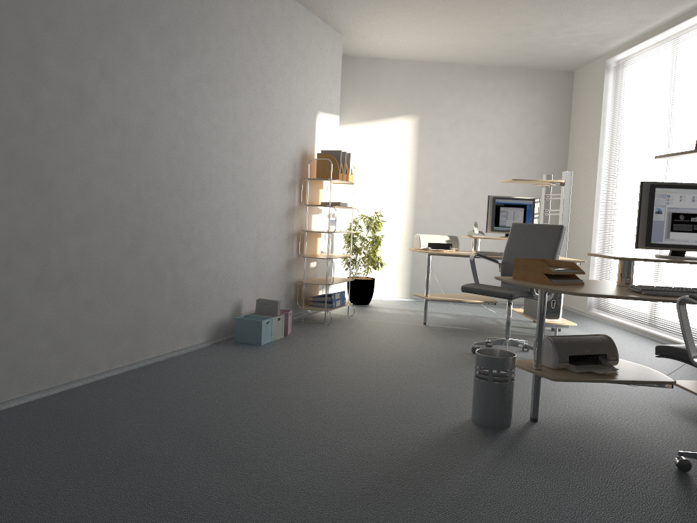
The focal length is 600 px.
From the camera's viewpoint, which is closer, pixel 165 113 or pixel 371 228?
pixel 165 113

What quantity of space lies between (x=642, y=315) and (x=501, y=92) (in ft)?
10.5

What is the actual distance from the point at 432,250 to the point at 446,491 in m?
3.81

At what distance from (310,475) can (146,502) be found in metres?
0.63

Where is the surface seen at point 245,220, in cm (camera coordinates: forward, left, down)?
(503, 86, -34)

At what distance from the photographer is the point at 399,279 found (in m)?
7.68

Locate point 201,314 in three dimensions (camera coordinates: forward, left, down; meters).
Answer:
(4.56, 1.11, 0.40)

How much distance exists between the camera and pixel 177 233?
13.8 feet

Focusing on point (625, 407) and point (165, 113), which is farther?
point (165, 113)

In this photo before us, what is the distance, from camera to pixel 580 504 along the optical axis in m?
2.27

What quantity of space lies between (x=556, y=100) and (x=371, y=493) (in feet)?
21.7

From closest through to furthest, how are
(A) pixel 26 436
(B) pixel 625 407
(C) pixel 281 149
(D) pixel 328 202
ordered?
1. (A) pixel 26 436
2. (B) pixel 625 407
3. (C) pixel 281 149
4. (D) pixel 328 202

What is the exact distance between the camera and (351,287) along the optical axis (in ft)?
23.1

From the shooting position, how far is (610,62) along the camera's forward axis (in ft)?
22.5

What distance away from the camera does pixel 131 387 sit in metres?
3.49

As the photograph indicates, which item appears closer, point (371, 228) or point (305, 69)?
point (305, 69)

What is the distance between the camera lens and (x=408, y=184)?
7.59 meters

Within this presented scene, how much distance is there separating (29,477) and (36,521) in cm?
37

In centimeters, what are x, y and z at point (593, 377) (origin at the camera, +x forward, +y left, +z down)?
(307, -124, 59)

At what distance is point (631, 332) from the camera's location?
238 inches

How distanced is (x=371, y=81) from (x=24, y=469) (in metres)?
6.13

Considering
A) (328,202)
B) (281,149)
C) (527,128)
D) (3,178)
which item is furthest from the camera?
(527,128)

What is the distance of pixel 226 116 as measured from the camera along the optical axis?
4669 millimetres
